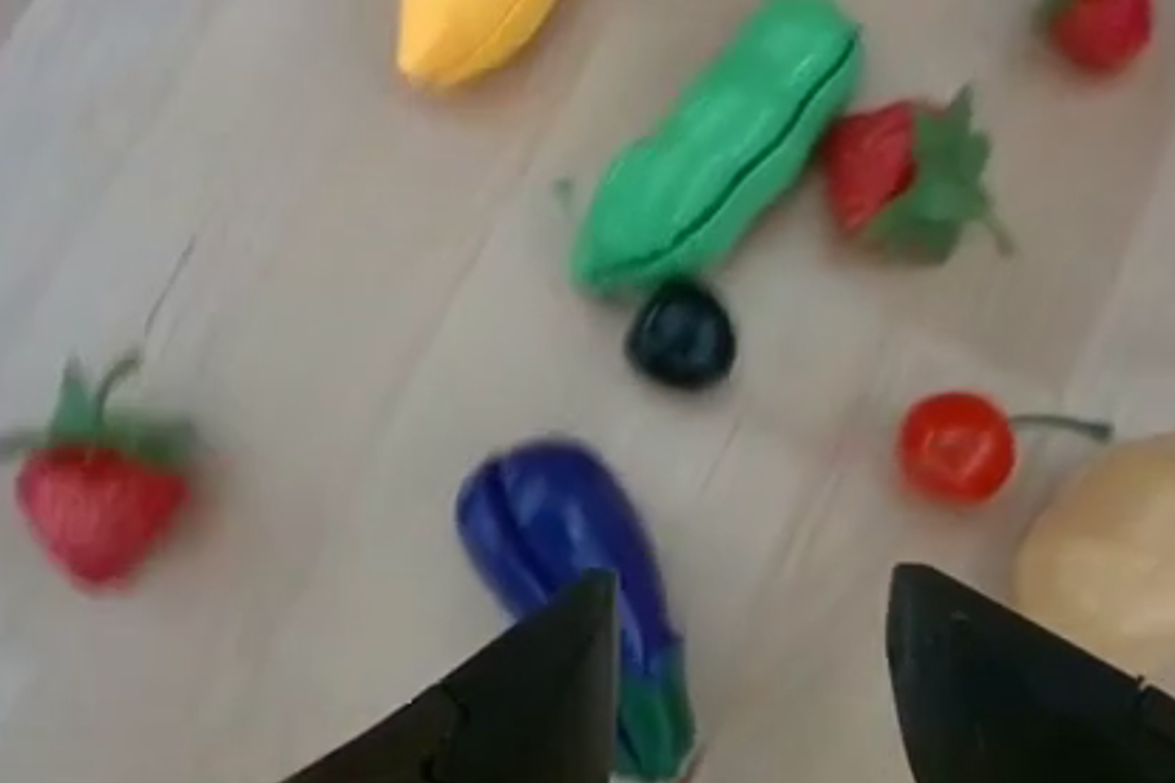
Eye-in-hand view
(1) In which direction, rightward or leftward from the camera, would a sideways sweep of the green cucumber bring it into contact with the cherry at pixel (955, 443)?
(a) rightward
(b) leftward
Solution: a
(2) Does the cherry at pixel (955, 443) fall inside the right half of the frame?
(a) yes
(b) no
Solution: a
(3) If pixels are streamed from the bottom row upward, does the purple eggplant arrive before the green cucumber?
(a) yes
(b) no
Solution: a
